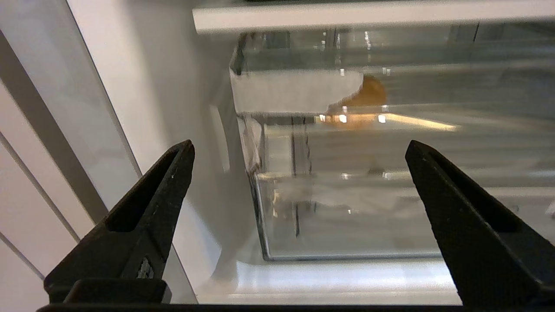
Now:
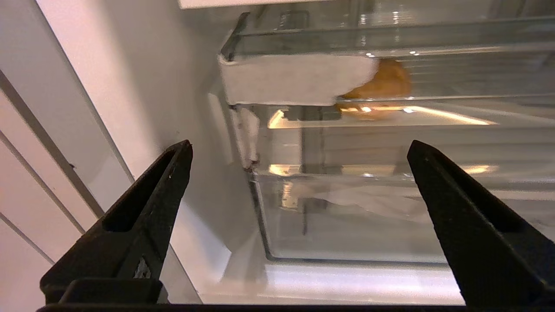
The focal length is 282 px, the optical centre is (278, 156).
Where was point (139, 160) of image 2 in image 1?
hidden
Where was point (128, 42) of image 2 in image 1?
[164, 61]
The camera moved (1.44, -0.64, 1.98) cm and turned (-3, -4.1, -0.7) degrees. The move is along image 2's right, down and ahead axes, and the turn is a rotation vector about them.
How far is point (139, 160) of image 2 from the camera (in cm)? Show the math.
In image 1: hidden, so can't triangulate
Estimated depth: about 11.8 cm
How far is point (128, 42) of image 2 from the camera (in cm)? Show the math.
In image 1: (164, 61)
Lens distortion: small
Without the rotation = (164, 61) rotated by (3, 4.1, 0.7) degrees = (186, 46)
Parallax in x = 186 - 128 = 58 px
Pixels from centre = 186 - 278 = -92 px
Depth = (focal length * move right - pixels from centre * move ahead) / parallax = (282 * 1.44 - (-92) * 1.98) / 58 = (406.08 - (-182.16)) / 58 = 588.24 / 58 = 10.1 cm
